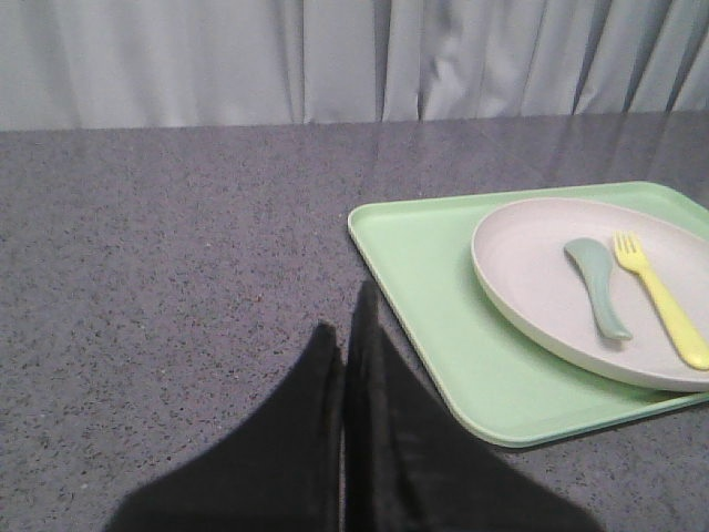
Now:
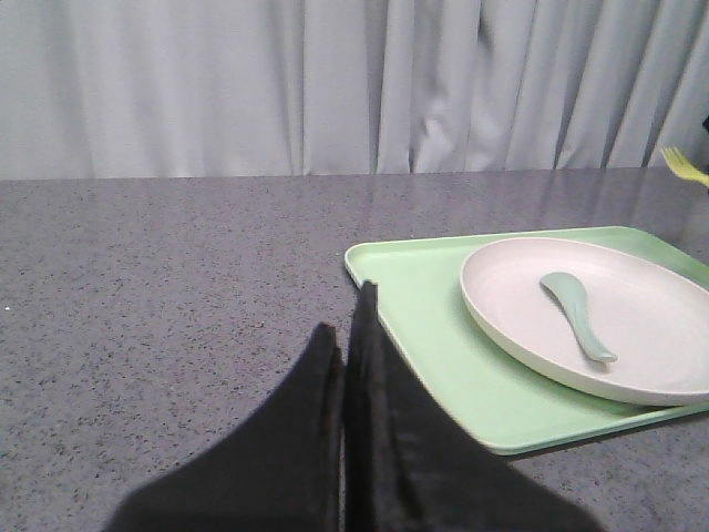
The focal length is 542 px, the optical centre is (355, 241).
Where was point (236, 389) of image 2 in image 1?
[231, 372]
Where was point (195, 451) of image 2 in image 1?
[187, 444]
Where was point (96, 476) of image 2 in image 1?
[83, 472]
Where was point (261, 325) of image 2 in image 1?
[259, 298]
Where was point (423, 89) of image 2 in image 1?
[435, 25]
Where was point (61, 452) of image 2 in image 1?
[45, 446]
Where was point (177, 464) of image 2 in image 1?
[169, 459]
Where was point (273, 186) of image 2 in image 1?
[271, 137]
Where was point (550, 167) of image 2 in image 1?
[568, 113]
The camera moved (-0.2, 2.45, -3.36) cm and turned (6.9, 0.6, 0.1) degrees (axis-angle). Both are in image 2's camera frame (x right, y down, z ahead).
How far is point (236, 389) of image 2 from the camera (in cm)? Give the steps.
In image 1: (231, 372)
Lens distortion: small
Without the rotation = (231, 372) rotated by (-6.9, -0.6, -0.1) degrees = (221, 444)
Parallax in y = 444 − 389 = 55 px
Pixels from centre = 444 − 241 = 203 px
Depth = (focal length × move down − pixels from centre × move ahead) ÷ parallax = (542 × 2.45 − 203 × (-3.36)) ÷ 55 = (1327.9 − (-682.08)) ÷ 55 = 2009.98 ÷ 55 = 36.5 cm
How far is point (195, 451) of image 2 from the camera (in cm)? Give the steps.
In image 1: (187, 444)
Lens distortion: small
Without the rotation = (187, 444) rotated by (-6.9, -0.6, -0.1) degrees = (172, 524)
Parallax in y = 524 − 451 = 73 px
Pixels from centre = 524 − 241 = 283 px
Depth = (focal length × move down − pixels from centre × move ahead) ÷ parallax = (542 × 2.45 − 283 × (-3.36)) ÷ 73 = (1327.9 − (-950.88)) ÷ 73 = 2278.78 ÷ 73 = 31.2 cm
